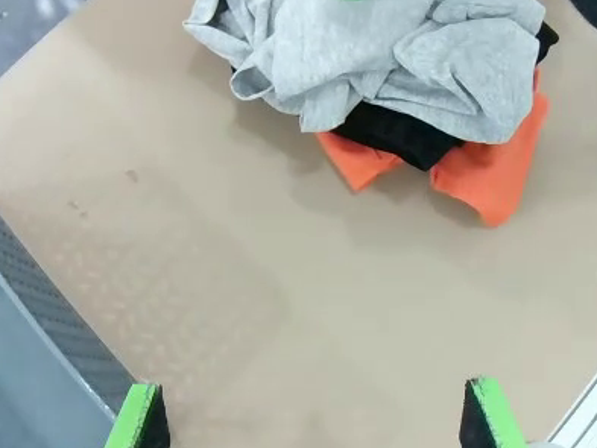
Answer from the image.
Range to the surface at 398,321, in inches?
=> 16.7 inches
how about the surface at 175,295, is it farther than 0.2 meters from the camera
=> yep
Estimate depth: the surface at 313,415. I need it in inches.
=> 16.1 inches
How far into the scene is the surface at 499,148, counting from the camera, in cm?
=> 41.1 centimeters
